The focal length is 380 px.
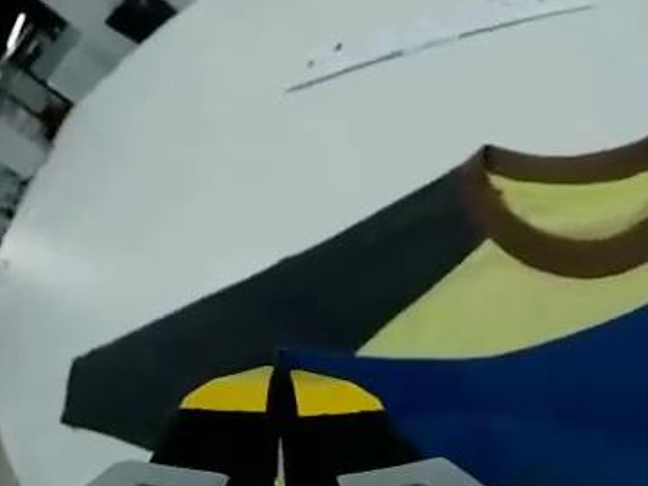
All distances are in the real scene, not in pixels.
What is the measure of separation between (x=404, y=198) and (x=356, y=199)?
0.035m

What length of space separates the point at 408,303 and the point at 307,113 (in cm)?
19.7

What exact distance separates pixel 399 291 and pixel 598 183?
0.394 feet

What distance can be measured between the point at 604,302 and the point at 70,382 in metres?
0.503

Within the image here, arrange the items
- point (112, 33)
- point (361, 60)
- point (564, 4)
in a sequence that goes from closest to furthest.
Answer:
point (564, 4), point (361, 60), point (112, 33)

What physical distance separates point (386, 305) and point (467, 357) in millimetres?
54

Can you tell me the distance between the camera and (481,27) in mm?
239

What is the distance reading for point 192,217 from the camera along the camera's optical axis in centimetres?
34.9

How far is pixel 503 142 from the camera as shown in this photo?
0.197 m

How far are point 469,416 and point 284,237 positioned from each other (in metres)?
0.171

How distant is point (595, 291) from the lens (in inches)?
5.45

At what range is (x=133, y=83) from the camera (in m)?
0.812

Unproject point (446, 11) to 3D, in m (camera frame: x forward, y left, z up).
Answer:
(0.269, -0.110, 0.192)

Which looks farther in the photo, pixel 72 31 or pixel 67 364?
pixel 72 31

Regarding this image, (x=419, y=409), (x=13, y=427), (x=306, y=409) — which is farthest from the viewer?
(x=13, y=427)

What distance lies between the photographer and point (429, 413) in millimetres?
161

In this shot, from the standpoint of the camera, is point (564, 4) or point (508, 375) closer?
point (508, 375)

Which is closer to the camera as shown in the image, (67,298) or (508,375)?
(508,375)

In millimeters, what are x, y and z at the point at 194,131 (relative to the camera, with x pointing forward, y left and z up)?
(438, 159, 137)

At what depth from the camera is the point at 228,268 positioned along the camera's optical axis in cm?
28.7

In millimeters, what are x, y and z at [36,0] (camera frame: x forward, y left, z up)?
(2050, 2416, 2034)

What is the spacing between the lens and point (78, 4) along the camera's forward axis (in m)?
2.117

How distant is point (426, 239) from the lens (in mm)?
203
